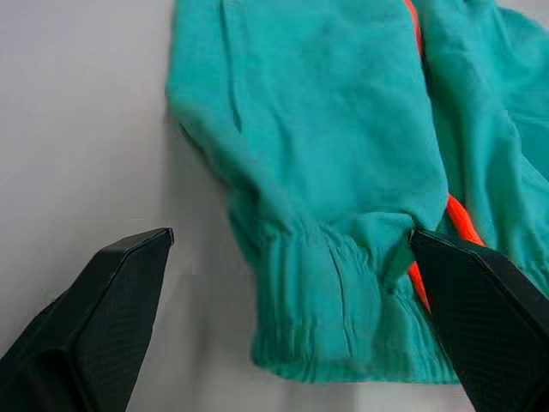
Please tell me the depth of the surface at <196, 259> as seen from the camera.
Approx. 0.116m

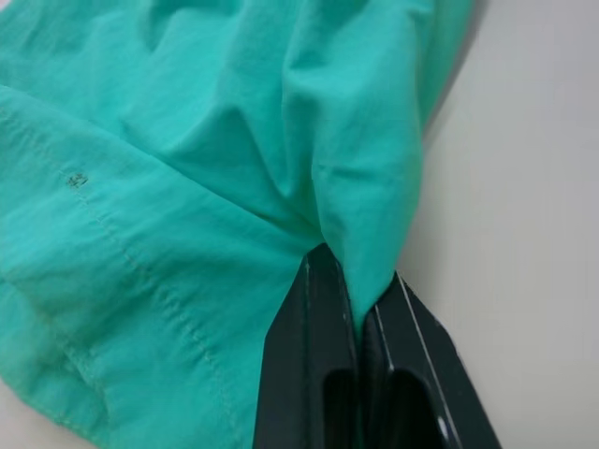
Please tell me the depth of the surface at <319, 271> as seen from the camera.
Approx. 0.068m

